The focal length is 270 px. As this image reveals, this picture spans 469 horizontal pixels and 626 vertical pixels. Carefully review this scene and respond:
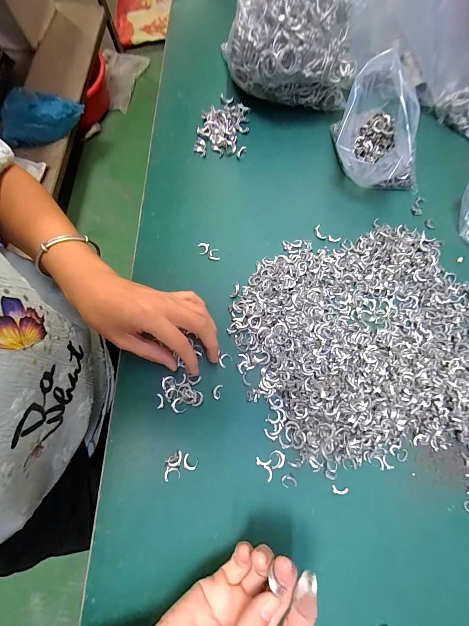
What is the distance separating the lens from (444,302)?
30.3 cm

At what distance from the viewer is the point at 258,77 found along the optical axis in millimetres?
326

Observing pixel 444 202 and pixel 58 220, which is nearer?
pixel 58 220

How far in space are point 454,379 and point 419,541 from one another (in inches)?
5.89

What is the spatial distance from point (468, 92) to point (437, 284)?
0.859 ft

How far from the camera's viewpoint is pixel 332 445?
0.258m

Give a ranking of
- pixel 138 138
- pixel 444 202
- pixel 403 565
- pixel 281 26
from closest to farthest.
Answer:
pixel 403 565 → pixel 281 26 → pixel 444 202 → pixel 138 138

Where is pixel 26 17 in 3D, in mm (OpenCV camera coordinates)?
(-860, -1217, 1126)

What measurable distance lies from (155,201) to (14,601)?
1.233 metres

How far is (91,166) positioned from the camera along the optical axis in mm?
1270

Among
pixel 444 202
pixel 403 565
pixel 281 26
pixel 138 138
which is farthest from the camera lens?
pixel 138 138

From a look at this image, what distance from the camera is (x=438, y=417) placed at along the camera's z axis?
25.5cm

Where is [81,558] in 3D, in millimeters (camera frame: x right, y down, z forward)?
(-499, 800, 891)

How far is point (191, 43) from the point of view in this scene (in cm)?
46.1

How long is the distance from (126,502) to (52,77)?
1.722 metres

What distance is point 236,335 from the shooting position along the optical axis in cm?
29.3

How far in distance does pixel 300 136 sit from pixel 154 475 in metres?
0.436

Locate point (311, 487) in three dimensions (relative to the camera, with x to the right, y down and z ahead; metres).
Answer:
(0.072, 0.163, 0.255)

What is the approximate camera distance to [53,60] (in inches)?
47.67

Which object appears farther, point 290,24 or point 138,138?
point 138,138

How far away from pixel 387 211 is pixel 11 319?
396 mm

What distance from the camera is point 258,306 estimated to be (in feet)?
0.973

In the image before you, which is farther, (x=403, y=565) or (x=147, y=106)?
(x=147, y=106)
